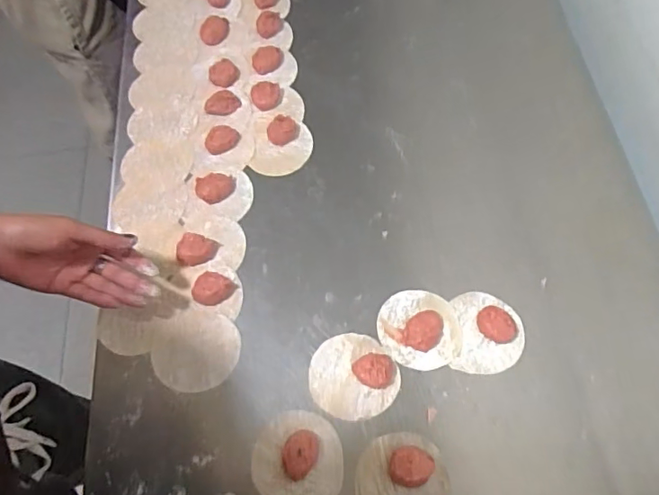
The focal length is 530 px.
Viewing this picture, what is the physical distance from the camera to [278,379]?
52.2cm

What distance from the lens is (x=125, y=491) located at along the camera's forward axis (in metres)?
0.477

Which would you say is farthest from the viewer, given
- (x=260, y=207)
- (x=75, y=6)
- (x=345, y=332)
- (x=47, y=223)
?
(x=75, y=6)

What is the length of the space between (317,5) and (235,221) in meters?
0.381

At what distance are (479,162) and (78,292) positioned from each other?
0.455 meters

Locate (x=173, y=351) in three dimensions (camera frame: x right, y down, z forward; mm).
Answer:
(-157, 105, 541)

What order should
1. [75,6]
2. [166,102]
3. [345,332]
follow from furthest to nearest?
[75,6]
[166,102]
[345,332]

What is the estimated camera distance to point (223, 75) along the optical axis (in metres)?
0.699

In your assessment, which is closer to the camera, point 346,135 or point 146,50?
point 346,135

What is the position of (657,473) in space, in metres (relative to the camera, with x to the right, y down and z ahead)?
(0.288, 0.199, 0.466)

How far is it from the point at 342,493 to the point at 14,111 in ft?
5.756

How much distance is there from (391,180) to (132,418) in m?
0.375

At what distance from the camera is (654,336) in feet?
1.715

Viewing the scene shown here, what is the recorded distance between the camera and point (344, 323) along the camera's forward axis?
0.546 meters

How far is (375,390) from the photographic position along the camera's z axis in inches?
20.21

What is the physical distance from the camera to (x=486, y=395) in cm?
51.2

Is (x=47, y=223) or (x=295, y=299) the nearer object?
(x=47, y=223)

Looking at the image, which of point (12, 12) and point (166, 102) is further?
point (12, 12)

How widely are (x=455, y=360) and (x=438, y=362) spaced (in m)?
0.017

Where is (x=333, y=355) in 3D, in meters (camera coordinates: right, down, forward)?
(0.005, 0.106, 0.530)

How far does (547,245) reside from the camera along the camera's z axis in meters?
0.572

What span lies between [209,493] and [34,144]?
5.130ft

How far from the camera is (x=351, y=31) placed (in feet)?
2.464
